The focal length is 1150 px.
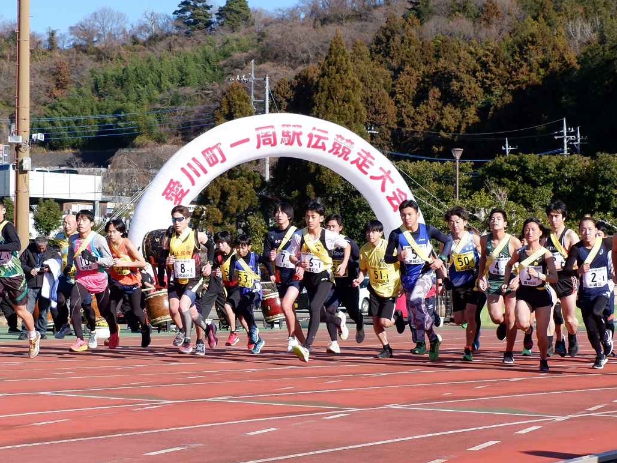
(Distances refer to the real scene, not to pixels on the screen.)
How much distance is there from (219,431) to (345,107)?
56343 millimetres

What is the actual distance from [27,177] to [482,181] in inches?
1867

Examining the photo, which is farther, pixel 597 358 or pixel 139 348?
pixel 139 348

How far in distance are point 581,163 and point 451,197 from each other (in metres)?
8.94

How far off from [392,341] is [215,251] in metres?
4.16

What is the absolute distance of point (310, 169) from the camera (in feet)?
199

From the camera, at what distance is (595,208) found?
58339 millimetres

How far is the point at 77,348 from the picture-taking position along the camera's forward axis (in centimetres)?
1627

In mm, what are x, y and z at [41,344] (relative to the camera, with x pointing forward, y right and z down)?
(17982, -4225, 1791)

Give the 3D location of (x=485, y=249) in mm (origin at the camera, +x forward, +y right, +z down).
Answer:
(14321, 2186, 225)

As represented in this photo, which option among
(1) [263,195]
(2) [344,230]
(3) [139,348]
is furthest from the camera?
(1) [263,195]

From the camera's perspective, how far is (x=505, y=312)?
1413cm

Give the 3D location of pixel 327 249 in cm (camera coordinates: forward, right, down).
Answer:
(1527, 25, 24)

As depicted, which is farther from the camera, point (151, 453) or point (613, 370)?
point (613, 370)

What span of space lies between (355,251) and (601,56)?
6590cm

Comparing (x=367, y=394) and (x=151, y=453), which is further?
(x=367, y=394)

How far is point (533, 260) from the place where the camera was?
528 inches

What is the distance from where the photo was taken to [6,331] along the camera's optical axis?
21.4m

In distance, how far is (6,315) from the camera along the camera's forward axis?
70.2 feet

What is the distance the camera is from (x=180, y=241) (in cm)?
1595

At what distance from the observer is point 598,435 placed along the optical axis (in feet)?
27.7

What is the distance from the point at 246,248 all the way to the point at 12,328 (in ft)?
22.1

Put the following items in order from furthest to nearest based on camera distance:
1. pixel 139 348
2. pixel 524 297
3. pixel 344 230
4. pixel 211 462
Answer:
pixel 344 230 → pixel 139 348 → pixel 524 297 → pixel 211 462
